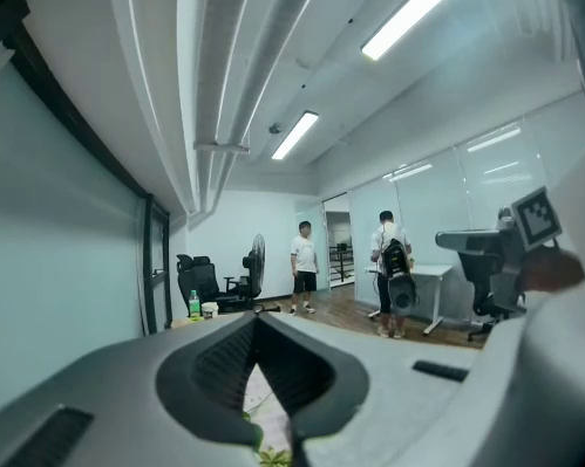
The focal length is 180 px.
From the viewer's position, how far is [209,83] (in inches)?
22.97

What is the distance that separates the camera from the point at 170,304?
1.978m

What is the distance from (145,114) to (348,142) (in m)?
3.681

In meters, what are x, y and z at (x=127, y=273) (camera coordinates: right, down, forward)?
(-1.228, 0.327, 0.972)

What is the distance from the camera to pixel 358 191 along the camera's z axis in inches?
137.53

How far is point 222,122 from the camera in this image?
7.754ft

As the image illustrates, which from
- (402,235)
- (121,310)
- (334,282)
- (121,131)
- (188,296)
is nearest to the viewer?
(121,131)

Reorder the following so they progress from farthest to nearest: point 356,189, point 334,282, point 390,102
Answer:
point 334,282 → point 356,189 → point 390,102

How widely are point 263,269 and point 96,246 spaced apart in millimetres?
1978

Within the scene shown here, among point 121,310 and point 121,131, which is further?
point 121,310

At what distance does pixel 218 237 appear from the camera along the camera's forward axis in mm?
3253

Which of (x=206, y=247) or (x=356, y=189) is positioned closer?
(x=206, y=247)

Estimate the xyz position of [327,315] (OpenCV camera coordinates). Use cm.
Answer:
(61.8, 137.7, 288.1)

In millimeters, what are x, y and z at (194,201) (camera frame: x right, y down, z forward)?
(-1506, -487, 2418)

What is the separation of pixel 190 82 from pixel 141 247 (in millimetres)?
1587

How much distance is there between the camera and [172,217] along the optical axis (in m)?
2.084

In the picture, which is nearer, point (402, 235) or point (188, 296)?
point (188, 296)

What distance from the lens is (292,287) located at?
394.7cm

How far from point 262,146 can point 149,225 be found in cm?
270.2

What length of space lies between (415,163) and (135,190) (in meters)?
3.536

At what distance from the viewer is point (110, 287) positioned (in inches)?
28.78

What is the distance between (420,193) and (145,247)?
355.5 cm

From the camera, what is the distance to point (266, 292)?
3.648m
